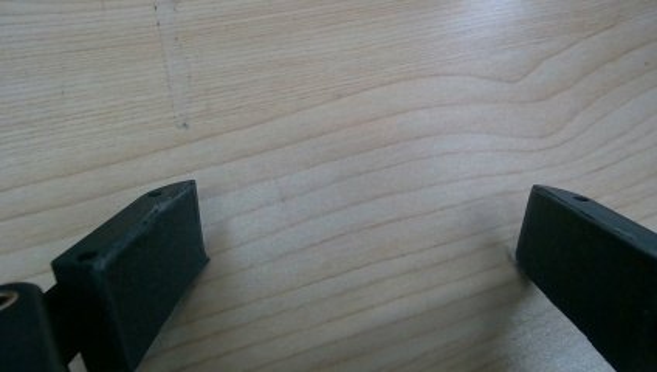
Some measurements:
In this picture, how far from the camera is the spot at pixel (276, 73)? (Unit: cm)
12.8 centimeters

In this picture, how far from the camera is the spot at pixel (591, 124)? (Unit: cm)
12.0 centimeters

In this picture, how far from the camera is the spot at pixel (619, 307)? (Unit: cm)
6.4 centimeters

